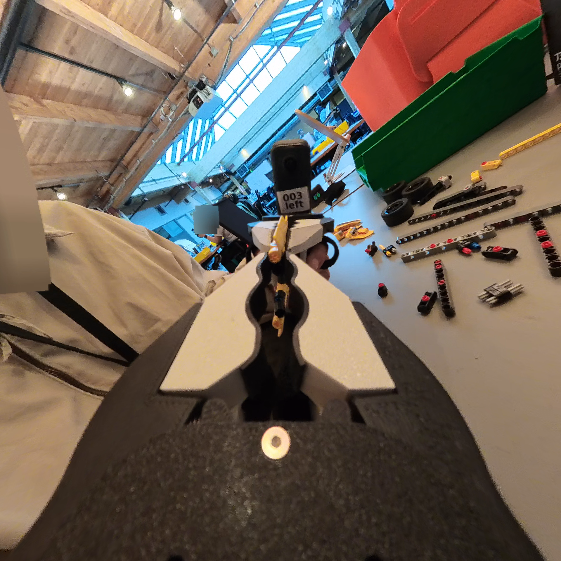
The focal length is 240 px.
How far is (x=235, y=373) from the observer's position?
0.222 ft

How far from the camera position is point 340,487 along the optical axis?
43mm

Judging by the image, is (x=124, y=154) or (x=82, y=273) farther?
(x=124, y=154)

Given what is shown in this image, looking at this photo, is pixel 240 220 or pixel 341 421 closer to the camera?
pixel 341 421

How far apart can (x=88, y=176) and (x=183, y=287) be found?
5634mm

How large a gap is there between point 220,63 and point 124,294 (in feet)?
18.463

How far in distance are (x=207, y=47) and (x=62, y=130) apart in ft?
8.855

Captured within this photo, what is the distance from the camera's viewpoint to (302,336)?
0.079 m

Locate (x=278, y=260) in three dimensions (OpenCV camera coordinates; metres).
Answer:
(-0.001, -0.012, 0.144)

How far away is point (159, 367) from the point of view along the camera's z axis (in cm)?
7.0

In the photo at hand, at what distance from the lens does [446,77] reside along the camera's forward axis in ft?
1.688

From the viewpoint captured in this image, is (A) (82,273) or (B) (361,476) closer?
(B) (361,476)

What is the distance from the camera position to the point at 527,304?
16.1 cm

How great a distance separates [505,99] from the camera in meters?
0.381

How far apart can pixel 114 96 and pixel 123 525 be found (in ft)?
17.655

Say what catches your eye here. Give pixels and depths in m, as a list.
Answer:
- green bin (449, 130): 0.411 m

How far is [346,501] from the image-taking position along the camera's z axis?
42mm

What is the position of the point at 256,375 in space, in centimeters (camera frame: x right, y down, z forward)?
(-0.7, 3.0, 7.4)
